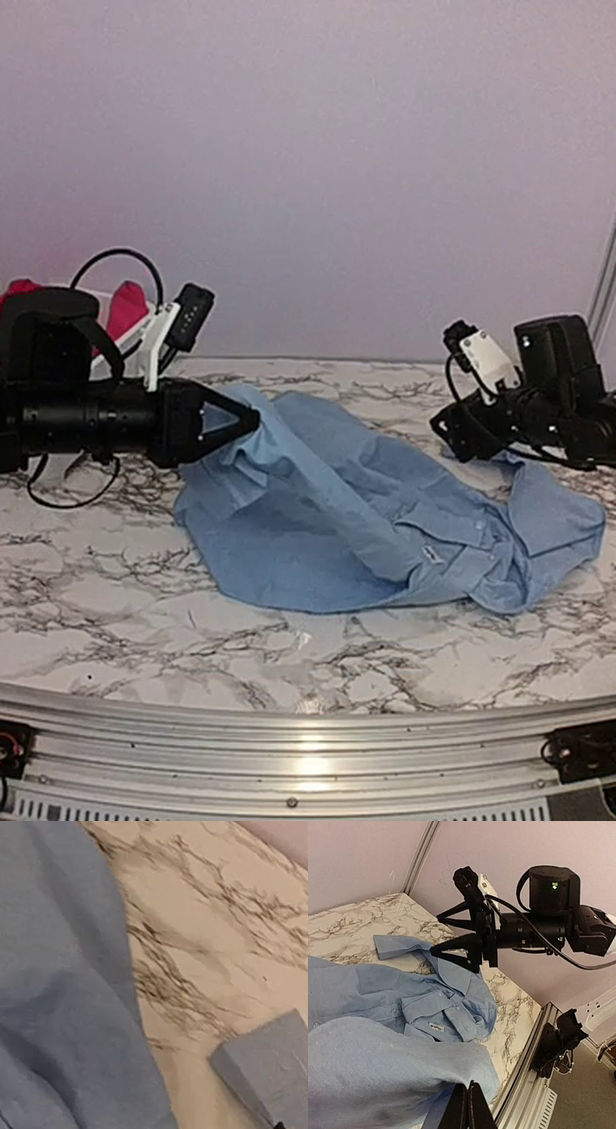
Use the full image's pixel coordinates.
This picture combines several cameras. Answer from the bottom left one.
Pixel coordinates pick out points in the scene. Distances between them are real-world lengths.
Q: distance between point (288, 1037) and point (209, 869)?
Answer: Estimated: 7.1 in.
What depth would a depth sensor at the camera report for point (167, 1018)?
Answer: 14.2 in from the camera.
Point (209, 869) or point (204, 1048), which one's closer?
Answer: Should be point (204, 1048).
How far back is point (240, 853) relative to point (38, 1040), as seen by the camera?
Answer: Something like 7.3 in.
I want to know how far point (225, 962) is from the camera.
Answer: 15.8 in.
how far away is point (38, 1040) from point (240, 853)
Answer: Roughly 11.8 in in a straight line.
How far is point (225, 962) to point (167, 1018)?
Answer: Just about 3.1 in.
